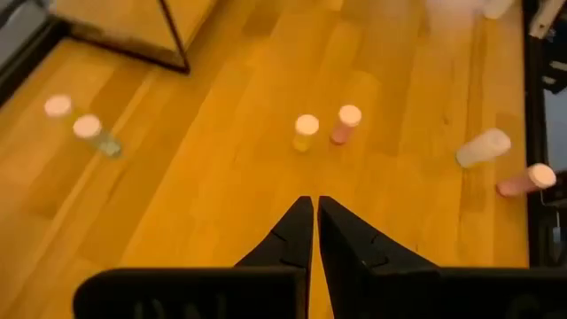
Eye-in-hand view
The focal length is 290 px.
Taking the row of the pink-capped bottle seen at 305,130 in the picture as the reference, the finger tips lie below it.
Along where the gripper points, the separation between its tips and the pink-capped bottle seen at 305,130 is 227mm.
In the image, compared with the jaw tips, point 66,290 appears lower.
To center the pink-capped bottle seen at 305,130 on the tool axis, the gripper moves 11mm to the right and 24mm down.
